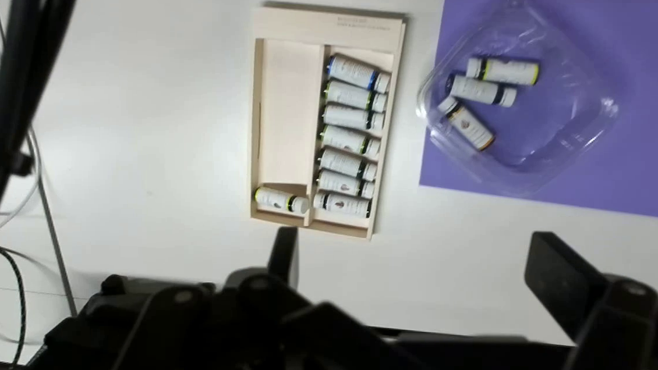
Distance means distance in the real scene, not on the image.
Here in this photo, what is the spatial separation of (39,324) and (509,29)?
0.926 m

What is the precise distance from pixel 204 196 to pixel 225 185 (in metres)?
0.041

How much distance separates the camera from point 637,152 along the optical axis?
0.504 m

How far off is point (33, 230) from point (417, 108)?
26.27 inches

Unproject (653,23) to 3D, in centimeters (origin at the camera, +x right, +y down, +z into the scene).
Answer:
(35.1, -17.5, 46.3)

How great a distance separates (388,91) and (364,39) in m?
0.068

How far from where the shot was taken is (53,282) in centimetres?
76.3

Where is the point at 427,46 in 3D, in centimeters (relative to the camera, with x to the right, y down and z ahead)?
(11.9, -16.7, 51.8)

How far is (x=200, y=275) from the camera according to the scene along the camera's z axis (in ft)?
2.285

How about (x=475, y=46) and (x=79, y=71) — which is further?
(x=79, y=71)

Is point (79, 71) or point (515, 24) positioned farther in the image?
point (79, 71)

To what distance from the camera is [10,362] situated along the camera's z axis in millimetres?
853

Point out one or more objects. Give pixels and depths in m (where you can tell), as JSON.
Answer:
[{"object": "clear plastic container", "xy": [572, 136]}, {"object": "off-white table", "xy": [181, 136], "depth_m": 0.623}, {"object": "single bottle", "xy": [275, 200], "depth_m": 0.585}, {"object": "pale wooden box", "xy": [301, 26], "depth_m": 0.522}]

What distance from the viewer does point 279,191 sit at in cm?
59.3

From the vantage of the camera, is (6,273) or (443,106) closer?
(443,106)

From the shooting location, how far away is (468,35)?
1.652ft

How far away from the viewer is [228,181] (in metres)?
0.630

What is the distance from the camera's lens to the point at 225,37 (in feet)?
1.856
